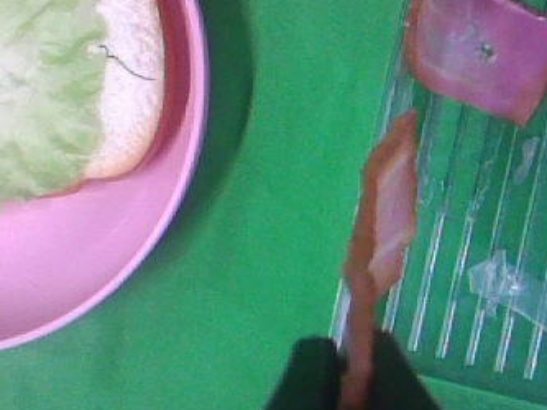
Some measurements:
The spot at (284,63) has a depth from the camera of three hundred twenty-one millimetres.
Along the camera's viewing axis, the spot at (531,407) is three hundred eight millimetres out.
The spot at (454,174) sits three hundred nine millimetres from the camera.
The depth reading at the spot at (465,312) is three hundred ten millimetres.
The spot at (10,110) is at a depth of three hundred fifteen millimetres.
